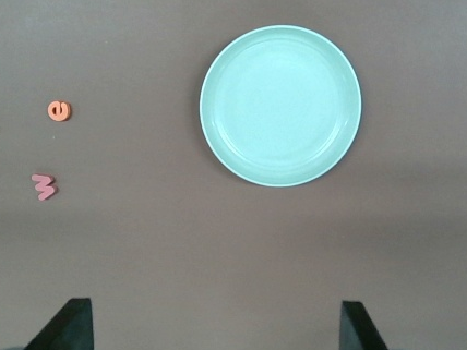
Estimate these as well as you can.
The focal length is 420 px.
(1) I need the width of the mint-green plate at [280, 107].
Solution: Looks like 19.9 centimetres.
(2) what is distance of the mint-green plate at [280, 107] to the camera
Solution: The camera is 53.7 centimetres from the mint-green plate at [280, 107].
